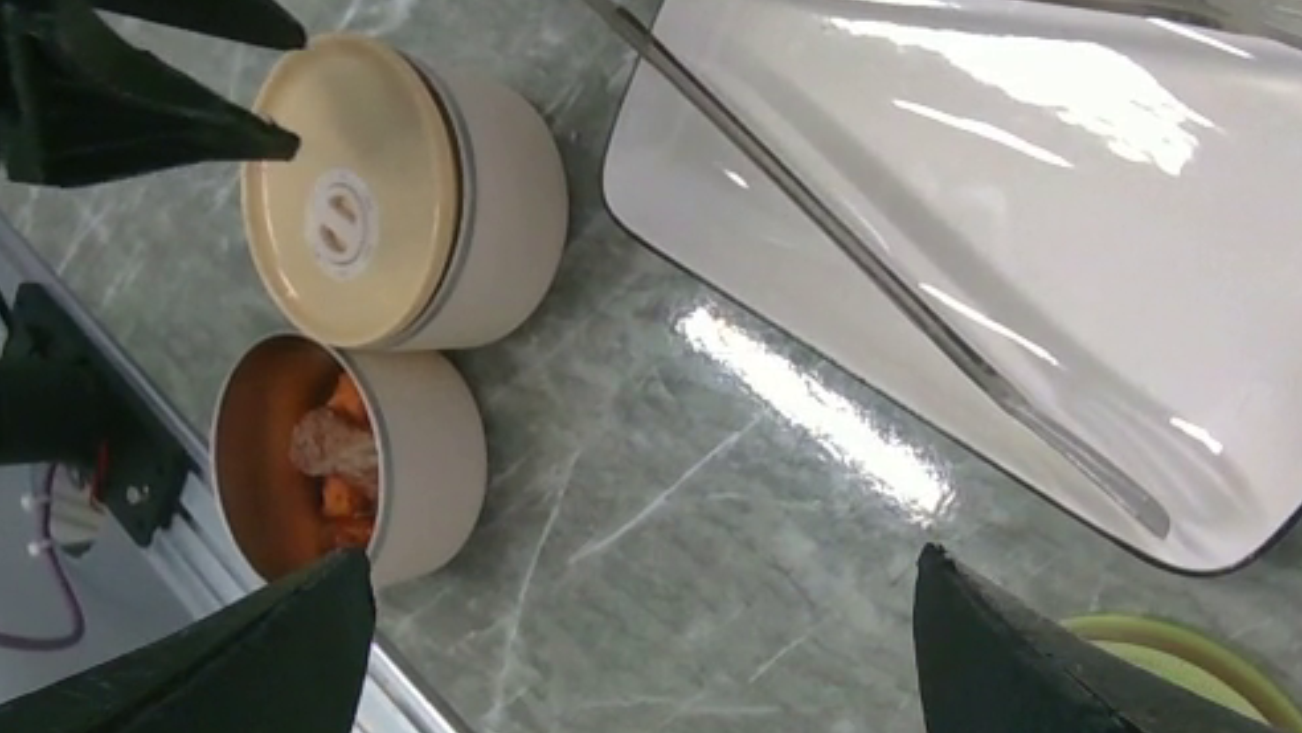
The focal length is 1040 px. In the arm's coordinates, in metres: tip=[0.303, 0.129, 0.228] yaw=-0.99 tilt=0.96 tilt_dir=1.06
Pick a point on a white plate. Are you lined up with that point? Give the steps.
White plate: at (1210, 242)
Going straight down, the gripper lands at: (1016, 475)
Error right in the image: about 0.047 m
Error up in the image: about 0.066 m
Image right, in the arm's axes = (cos(yaw), sin(yaw)) = (cos(-0.99), sin(-0.99)) = (0.549, -0.836)
Image up, in the arm's axes = (-sin(yaw), cos(yaw)) = (0.836, 0.549)
Move = error right * image right + error up * image up = 0.047 * (0.549, -0.836) + 0.066 * (0.836, 0.549) = (0.081, -0.003) m
Goal = tip + move = (0.303, 0.129) + (0.081, -0.003) = (0.384, 0.126) m
Length of the move = sqrt(0.081^2 + (-0.003)^2) = 0.081 m
Lined up (within 0.02 m)? 0.081 >= 0.02, so no
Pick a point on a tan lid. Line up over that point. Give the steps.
Tan lid: at (350, 226)
Going straight down, the gripper lands at: (1016, 475)
Error right in the image: about -0.237 m
Error up in the image: about 0.086 m
Image right, in the arm's axes = (cos(yaw), sin(yaw)) = (cos(-0.99), sin(-0.99)) = (0.549, -0.836)
Image up, in the arm's axes = (-sin(yaw), cos(yaw)) = (0.836, 0.549)
Move = error right * image right + error up * image up = -0.237 * (0.549, -0.836) + 0.086 * (0.836, 0.549) = (-0.058, 0.245) m
Goal = tip + move = (0.303, 0.129) + (-0.058, 0.245) = (0.245, 0.374) m
Length of the move = sqrt((-0.058)^2 + 0.245^2) = 0.252 m
Lined up before moving (within 0.02 m)? 0.252 >= 0.02, so no
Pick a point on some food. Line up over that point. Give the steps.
Food: at (332, 445)
Going straight down, the gripper lands at: (1016, 475)
Error right in the image: about -0.300 m
Error up in the image: about 0.000 m
Image right, in the arm's axes = (cos(yaw), sin(yaw)) = (cos(-0.99), sin(-0.99)) = (0.549, -0.836)
Image up, in the arm's axes = (-sin(yaw), cos(yaw)) = (0.836, 0.549)
Move = error right * image right + error up * image up = -0.300 * (0.549, -0.836) + 0.000 * (0.836, 0.549) = (-0.165, 0.251) m
Goal = tip + move = (0.303, 0.129) + (-0.165, 0.251) = (0.138, 0.380) m
Length of the move = sqrt((-0.165)^2 + 0.251^2) = 0.300 m
Lined up before moving (within 0.02 m)? 0.300 >= 0.02, so no
